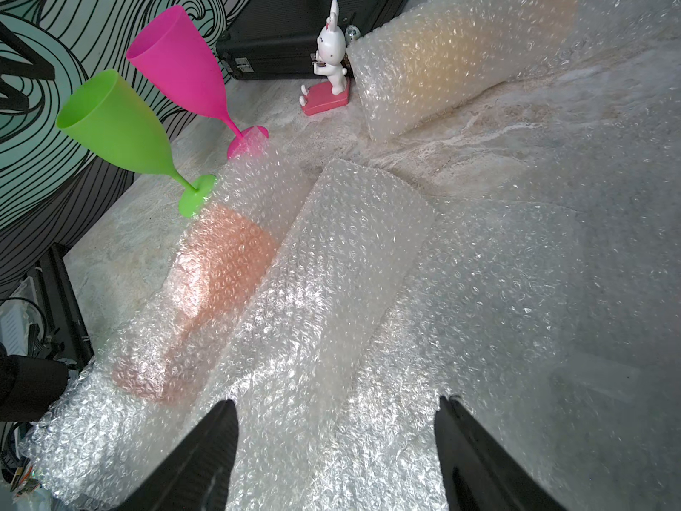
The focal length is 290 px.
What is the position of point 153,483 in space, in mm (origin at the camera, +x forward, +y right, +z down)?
(61, -41, 47)

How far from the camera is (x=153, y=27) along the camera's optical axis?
0.340 m

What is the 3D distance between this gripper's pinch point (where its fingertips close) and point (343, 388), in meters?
0.156

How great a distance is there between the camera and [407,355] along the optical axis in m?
0.238

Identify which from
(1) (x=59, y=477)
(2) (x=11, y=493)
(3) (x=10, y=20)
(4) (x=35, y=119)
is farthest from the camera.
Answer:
(4) (x=35, y=119)

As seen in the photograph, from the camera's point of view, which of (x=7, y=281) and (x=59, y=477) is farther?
(x=7, y=281)

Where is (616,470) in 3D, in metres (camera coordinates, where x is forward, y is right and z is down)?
(0.177, 0.162, 0.118)

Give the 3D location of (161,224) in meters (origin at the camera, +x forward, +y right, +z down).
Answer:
(0.429, -0.277, -0.044)

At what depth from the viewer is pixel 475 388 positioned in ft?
0.703

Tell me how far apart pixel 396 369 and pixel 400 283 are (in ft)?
0.230

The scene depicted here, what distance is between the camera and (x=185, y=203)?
16.98 inches

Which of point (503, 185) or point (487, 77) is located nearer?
point (503, 185)

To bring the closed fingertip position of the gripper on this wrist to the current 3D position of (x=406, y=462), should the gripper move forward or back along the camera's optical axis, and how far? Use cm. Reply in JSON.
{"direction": "forward", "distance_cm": 11.3}

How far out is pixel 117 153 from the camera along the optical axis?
310 mm

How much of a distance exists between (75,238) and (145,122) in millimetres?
392

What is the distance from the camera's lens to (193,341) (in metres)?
0.258

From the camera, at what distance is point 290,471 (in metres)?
0.226

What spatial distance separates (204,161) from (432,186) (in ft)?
1.216

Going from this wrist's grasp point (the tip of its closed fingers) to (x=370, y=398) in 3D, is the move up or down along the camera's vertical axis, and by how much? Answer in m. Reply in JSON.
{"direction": "down", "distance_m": 0.057}

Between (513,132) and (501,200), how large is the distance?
80 mm

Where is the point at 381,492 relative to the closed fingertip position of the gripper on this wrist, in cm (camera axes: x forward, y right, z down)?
(11.0, 3.2, 10.7)

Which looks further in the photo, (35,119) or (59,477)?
(35,119)

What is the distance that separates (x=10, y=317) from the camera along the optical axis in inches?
17.67

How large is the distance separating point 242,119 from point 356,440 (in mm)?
469

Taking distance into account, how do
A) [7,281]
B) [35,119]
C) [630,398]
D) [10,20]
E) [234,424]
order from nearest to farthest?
[234,424]
[630,398]
[10,20]
[35,119]
[7,281]

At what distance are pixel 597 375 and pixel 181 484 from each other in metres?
0.247

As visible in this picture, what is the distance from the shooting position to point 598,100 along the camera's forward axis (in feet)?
0.938
